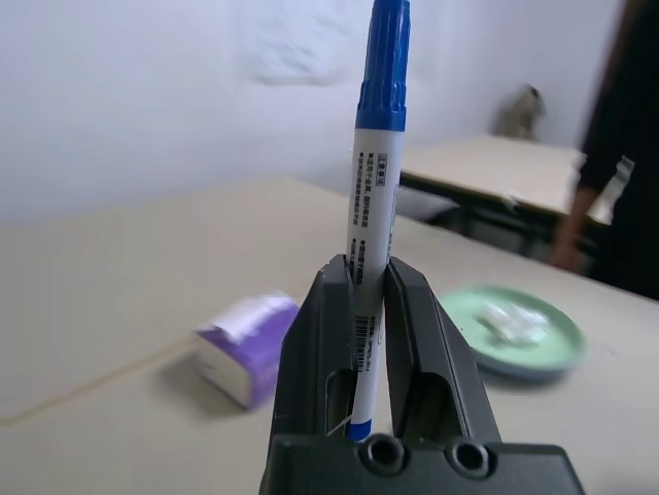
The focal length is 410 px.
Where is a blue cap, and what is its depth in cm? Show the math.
Pixel: (381, 108)
Endpoints: (366, 63), (406, 66)
Size in pixels = √((406 − 366)² + (66 − 63)²) = 40 px
Real size ≈ 1.1 cm
Depth = focal length × real size ÷ size in pixels = 410 × 1.1 ÷ 40 = 11.3 cm
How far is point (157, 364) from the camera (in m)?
0.482
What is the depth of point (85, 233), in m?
0.791
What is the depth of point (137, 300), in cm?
59.7
